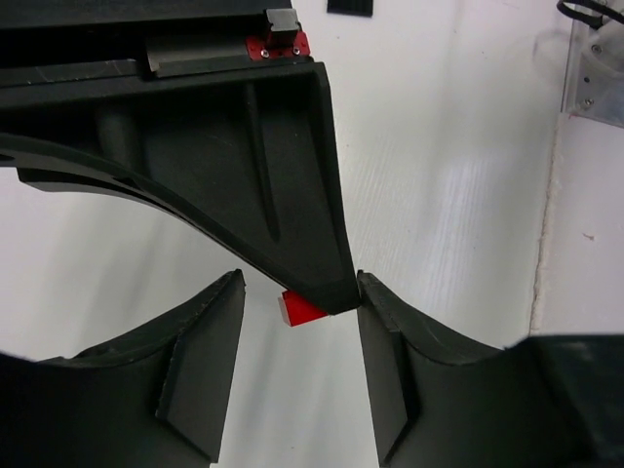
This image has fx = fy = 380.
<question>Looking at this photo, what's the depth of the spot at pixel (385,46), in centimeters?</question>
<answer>38.6 centimeters</answer>
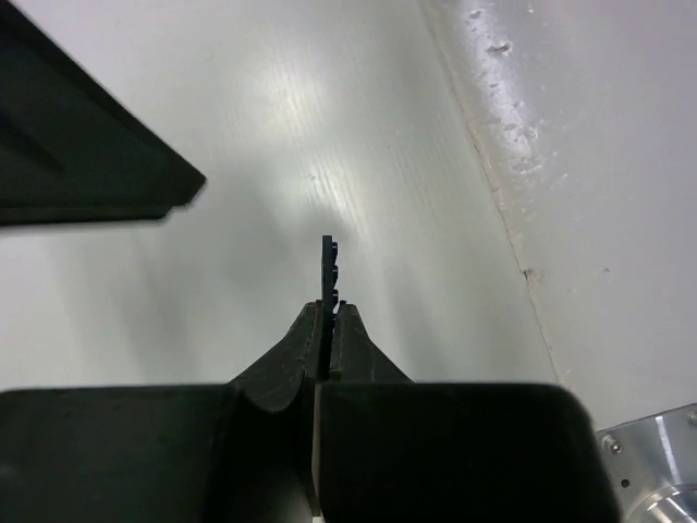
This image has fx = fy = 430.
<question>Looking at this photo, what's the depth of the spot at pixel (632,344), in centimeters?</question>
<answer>30.5 centimeters</answer>
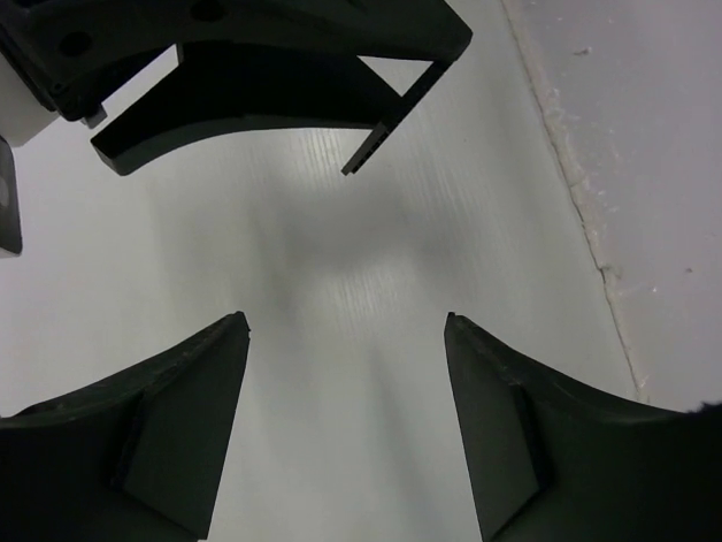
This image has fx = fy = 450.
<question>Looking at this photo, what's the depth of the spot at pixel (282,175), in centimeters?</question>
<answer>36.3 centimeters</answer>
